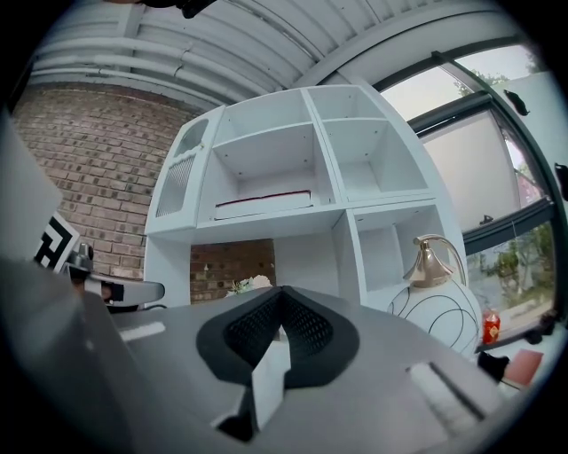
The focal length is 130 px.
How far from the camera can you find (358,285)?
241 mm

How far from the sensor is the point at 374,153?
501mm

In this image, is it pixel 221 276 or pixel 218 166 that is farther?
pixel 221 276

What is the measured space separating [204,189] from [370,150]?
687 mm

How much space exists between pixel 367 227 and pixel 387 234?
5.84 inches

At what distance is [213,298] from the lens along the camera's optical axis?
710 mm

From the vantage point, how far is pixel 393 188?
0.424m

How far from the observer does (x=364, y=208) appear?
28.3 cm

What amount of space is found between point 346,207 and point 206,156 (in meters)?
0.486

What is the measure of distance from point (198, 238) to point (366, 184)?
75.5 centimetres

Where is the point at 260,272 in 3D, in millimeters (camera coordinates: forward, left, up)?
(978, 181, -377)

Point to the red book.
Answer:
[524,367]

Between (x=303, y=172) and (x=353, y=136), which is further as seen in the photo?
(x=303, y=172)

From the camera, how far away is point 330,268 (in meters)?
0.849

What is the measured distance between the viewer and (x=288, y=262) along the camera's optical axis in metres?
1.022

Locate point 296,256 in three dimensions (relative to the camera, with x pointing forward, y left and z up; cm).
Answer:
(99.2, -9.4, -25.3)

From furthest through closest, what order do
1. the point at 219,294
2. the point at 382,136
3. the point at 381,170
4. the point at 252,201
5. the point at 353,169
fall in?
the point at 219,294, the point at 353,169, the point at 381,170, the point at 382,136, the point at 252,201

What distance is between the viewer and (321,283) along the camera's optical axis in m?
0.860
